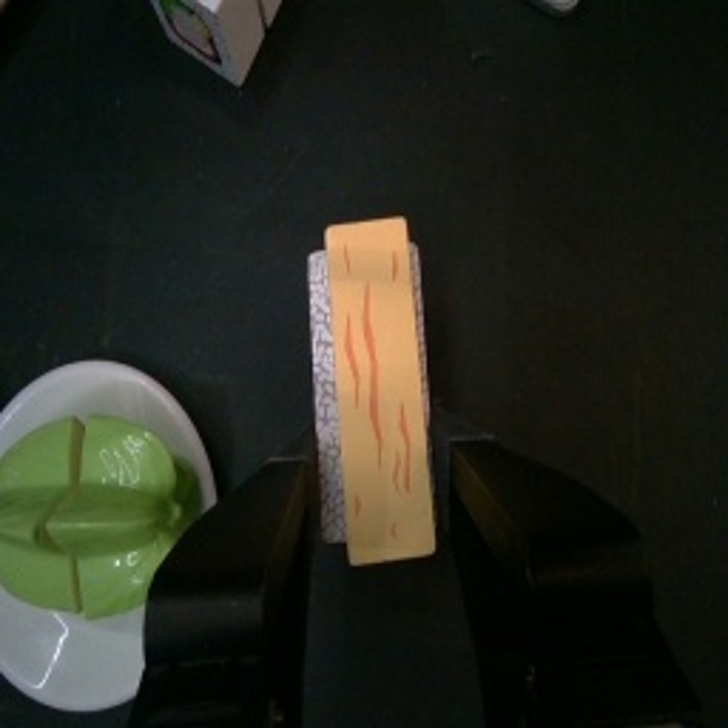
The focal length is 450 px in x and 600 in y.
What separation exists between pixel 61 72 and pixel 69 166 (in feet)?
0.109

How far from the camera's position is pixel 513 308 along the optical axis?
19.4 cm

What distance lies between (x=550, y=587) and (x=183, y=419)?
0.148m

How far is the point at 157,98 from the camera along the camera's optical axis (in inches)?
7.90

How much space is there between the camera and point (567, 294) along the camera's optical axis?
19.4 cm

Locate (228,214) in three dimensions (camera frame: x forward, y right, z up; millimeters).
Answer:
(196, -60, 51)

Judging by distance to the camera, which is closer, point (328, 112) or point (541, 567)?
point (541, 567)

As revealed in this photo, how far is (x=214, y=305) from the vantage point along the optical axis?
194mm

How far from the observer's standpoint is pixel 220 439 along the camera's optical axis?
0.191m

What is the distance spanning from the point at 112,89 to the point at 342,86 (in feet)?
0.346

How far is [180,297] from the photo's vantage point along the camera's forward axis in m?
0.195

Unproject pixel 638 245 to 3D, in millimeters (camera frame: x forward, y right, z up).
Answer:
(195, 120, 40)

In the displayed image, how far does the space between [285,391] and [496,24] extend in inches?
6.13

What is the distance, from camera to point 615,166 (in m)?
0.197

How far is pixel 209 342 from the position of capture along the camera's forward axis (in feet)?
0.635

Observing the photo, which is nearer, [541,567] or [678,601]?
[541,567]

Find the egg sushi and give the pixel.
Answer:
(379,342)
